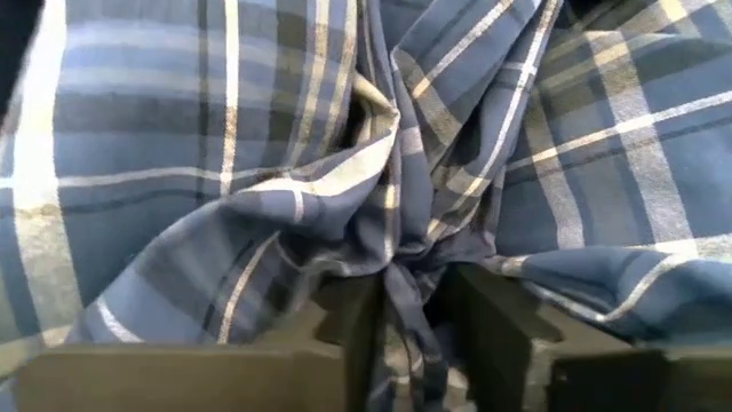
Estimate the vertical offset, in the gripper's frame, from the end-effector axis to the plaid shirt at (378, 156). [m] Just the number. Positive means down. -0.039
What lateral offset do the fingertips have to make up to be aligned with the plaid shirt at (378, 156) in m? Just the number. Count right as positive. -0.008
